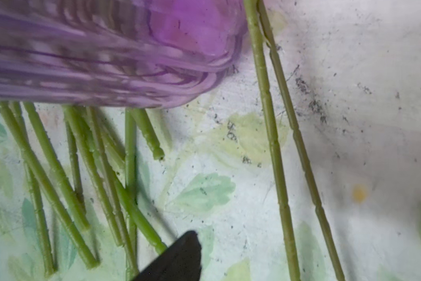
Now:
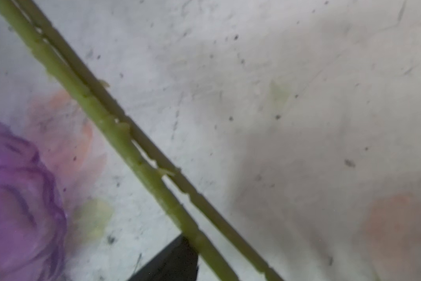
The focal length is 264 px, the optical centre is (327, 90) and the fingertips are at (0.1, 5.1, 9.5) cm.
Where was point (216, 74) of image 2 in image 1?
out of view
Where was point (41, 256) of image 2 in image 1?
[230, 40]
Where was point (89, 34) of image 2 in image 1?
out of view
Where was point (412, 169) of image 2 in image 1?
out of view
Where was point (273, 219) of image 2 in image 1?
out of view
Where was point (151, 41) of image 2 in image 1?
out of view
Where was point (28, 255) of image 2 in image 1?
[222, 36]
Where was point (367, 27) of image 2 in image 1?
out of view
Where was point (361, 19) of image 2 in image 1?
out of view
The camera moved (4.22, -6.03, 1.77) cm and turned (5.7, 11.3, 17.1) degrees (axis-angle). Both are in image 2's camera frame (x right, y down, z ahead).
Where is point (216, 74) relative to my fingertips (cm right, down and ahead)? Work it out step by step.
Match in image 1: out of view, so can't triangulate
Depth by eye ~ 11.8 cm
Right of the camera = (x - centre x) * depth / focal length = (216 - 327) * 11.8 / 264 = -5.0 cm
Down from the camera = (y - centre y) * depth / focal length = (74 - 90) * 11.8 / 264 = -0.7 cm
From the fingertips = (right, down, depth) - fingertips = (-5.0, -0.7, 11.8) - (0.1, 5.1, 9.5) = (-5.1, -5.8, 2.3) cm
Would closing now pinch that exact spot? no
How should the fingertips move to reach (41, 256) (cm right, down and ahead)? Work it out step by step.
Match in image 1: (230, 40)
Lens distortion: small, but non-square pixels can throw off triangulation
Depth by eye ~ 11.5 cm
Right of the camera ~ -12.5 cm
Down from the camera ~ 6.8 cm
From the fingertips = (right, down, depth) - fingertips = (-12.5, 6.8, 11.5) - (0.1, 5.1, 9.5) = (-12.6, 1.7, 2.0) cm
Would closing now pinch that exact spot? no
